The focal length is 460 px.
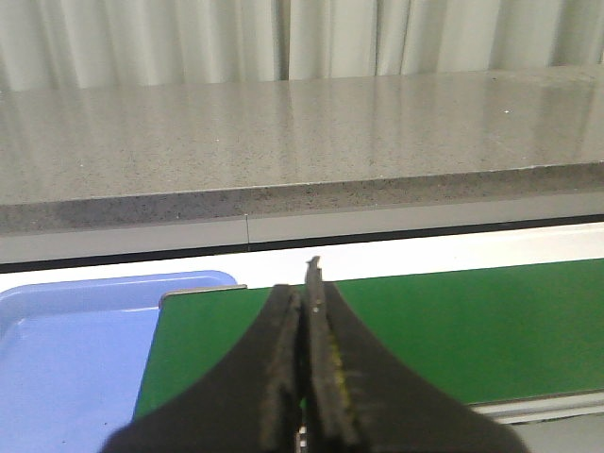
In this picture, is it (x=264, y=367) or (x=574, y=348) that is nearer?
(x=264, y=367)

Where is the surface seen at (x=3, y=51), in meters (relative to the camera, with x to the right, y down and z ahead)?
(-0.697, -0.358, 1.083)

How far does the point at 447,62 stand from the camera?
1.259m

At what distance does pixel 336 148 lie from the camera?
0.721m

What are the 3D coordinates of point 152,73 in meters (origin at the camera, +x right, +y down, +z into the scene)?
(-0.375, -0.330, 1.162)

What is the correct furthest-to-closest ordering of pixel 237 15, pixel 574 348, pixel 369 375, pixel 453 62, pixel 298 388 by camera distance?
pixel 453 62 > pixel 237 15 > pixel 574 348 > pixel 298 388 > pixel 369 375

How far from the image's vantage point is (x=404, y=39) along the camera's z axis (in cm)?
119.7

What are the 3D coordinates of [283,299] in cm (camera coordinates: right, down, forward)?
(-0.4, 2.2, 10.7)

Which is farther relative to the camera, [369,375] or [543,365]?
[543,365]

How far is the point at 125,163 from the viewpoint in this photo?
0.666 meters

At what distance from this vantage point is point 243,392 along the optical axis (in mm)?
70

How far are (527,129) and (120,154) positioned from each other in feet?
2.132

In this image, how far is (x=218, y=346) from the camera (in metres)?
0.371

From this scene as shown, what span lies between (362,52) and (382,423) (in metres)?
1.216

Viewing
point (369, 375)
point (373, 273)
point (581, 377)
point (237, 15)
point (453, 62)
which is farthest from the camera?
point (453, 62)

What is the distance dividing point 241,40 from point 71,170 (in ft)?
2.186

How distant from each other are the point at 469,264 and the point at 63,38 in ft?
3.496

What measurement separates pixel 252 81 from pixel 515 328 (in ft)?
3.200

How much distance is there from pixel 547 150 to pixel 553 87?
0.444 metres

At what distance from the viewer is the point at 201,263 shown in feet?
1.975

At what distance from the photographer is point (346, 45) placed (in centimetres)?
118.8

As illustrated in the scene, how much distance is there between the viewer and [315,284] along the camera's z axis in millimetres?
115

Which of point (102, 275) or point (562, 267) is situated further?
point (102, 275)
